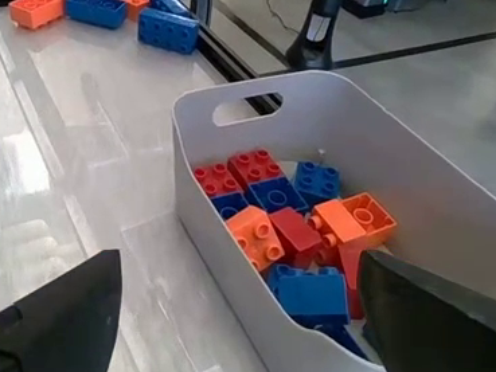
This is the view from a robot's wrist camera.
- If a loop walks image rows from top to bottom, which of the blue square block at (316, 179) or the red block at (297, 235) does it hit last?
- The red block
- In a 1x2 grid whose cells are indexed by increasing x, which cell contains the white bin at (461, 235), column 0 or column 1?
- Column 1
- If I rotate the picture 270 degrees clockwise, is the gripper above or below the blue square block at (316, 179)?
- Below
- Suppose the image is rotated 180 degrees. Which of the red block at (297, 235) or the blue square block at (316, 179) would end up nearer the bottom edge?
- The blue square block
